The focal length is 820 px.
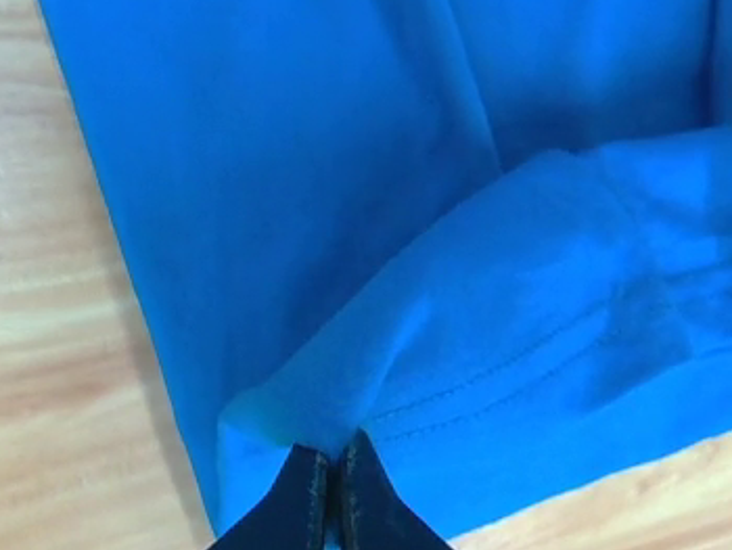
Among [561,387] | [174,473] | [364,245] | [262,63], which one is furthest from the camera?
[174,473]

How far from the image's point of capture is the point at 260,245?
8.42 inches

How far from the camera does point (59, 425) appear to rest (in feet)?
0.73

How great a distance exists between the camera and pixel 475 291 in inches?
6.48

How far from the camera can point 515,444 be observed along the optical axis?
185 mm

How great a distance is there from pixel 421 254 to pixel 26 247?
0.10m

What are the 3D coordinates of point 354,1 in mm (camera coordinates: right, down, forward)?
(-3, -64, 197)

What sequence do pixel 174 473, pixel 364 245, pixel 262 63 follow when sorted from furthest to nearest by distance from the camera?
pixel 174 473 → pixel 364 245 → pixel 262 63

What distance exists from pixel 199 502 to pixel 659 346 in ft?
0.47

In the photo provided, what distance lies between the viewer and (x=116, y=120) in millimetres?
193

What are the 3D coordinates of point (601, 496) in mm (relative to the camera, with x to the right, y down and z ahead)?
(85, 80, 292)

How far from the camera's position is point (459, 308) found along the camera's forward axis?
164 mm

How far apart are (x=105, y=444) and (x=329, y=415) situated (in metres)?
0.11

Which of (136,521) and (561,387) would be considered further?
(136,521)

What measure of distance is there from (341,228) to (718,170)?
0.301ft

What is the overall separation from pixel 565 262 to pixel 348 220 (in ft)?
0.22

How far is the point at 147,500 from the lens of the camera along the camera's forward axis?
241mm

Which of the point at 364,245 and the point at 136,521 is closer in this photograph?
the point at 364,245

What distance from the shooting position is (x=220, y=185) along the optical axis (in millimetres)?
206

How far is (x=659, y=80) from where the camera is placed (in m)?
0.23

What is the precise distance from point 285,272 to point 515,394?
7.4 centimetres

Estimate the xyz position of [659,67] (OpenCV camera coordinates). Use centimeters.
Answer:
(7.8, -5.5, 22.5)

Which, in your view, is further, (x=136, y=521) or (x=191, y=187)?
(x=136, y=521)
